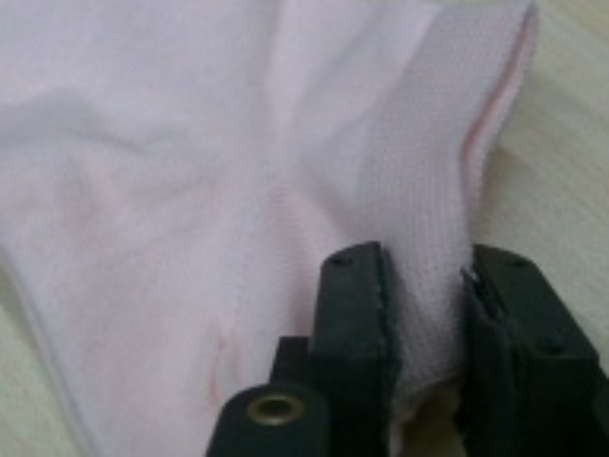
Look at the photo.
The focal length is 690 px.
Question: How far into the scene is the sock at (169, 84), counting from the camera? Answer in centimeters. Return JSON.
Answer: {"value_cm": 12.8}

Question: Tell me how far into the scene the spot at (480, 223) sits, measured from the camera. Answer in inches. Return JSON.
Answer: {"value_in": 4.8}

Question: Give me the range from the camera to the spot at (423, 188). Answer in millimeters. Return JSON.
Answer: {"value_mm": 96}

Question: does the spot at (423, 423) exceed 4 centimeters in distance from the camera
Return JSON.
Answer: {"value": true}

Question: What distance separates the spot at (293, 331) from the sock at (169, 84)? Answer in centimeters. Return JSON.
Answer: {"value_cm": 5.5}

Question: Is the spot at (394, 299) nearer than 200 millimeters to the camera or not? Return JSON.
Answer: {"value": true}

